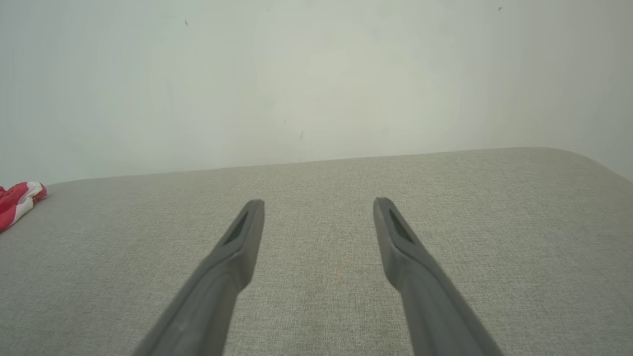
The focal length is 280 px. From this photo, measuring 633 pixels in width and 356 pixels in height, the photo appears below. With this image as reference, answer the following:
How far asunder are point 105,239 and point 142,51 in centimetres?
43.2

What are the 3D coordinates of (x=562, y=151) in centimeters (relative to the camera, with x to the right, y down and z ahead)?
(37.8, -4.1, 39.2)

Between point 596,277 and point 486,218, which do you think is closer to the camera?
point 596,277

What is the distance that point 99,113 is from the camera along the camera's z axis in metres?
0.643

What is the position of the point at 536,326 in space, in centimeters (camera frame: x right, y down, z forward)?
(14.4, 9.7, 15.8)

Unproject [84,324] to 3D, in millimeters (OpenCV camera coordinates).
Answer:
(-191, 120, 214)

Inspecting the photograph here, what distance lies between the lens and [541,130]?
1.716ft

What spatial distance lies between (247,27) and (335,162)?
0.316 meters

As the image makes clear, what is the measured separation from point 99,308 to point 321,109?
47.3cm

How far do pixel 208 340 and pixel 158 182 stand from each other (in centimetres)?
45.1

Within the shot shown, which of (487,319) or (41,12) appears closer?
(487,319)

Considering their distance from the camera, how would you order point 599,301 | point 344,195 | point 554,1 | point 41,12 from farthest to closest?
1. point 41,12
2. point 554,1
3. point 344,195
4. point 599,301

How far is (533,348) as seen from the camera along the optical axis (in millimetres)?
147

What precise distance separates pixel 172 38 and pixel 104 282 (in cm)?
48.9

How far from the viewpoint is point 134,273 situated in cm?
25.5

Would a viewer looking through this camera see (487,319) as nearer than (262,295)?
Yes

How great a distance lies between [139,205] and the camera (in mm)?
377

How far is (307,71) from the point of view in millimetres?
548

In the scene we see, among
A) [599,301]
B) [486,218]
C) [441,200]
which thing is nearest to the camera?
[599,301]

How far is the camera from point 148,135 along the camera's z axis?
0.648 meters

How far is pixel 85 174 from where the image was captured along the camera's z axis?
719mm

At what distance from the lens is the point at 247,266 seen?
0.086 m

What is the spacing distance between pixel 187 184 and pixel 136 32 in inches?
14.39
